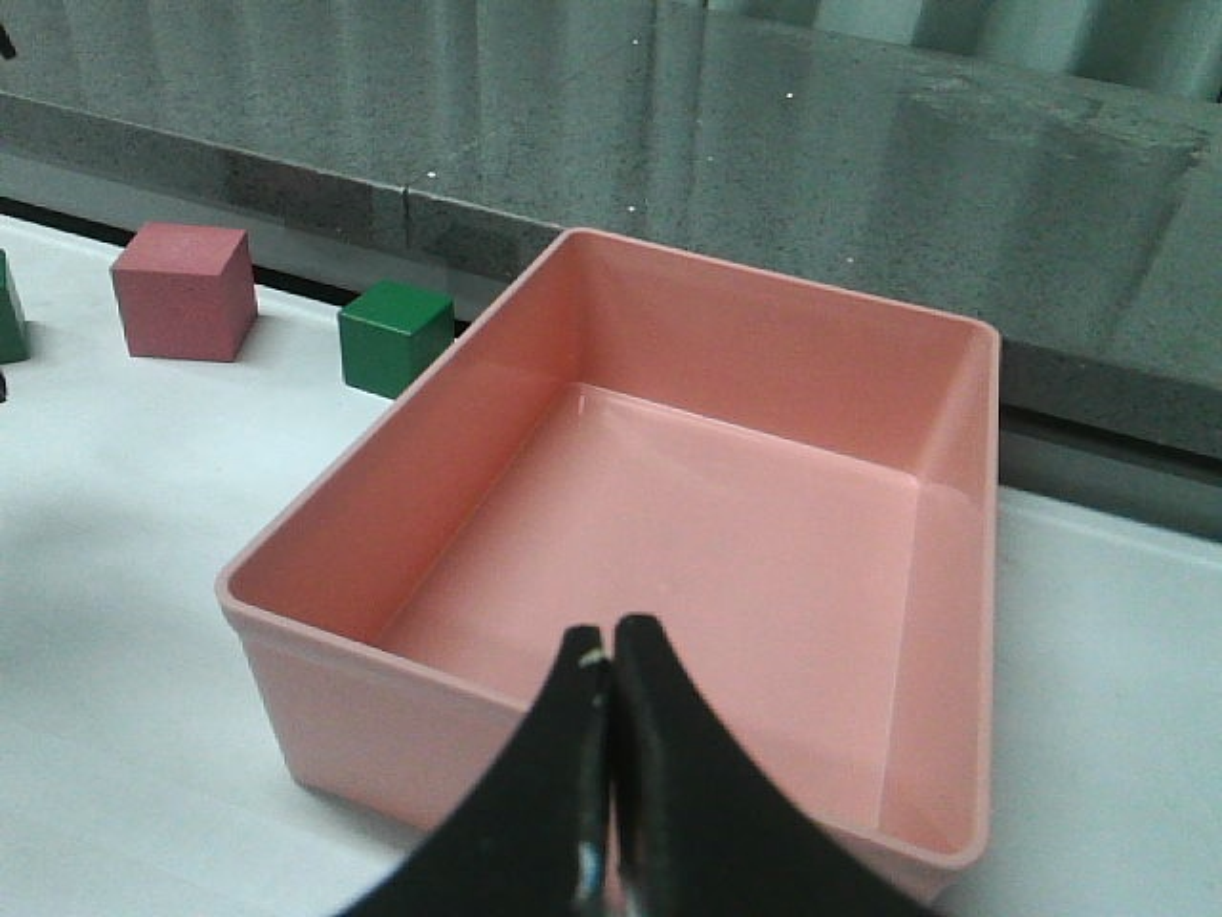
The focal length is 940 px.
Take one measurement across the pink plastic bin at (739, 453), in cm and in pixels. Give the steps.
Actual span ≈ 24.6 cm
Edges: (300, 498), (991, 599)
Span in the image = √((991 - 300)² + (599 - 498)²) = 698 px
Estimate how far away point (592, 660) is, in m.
0.100
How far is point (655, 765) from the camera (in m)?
0.081
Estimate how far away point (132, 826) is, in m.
0.338
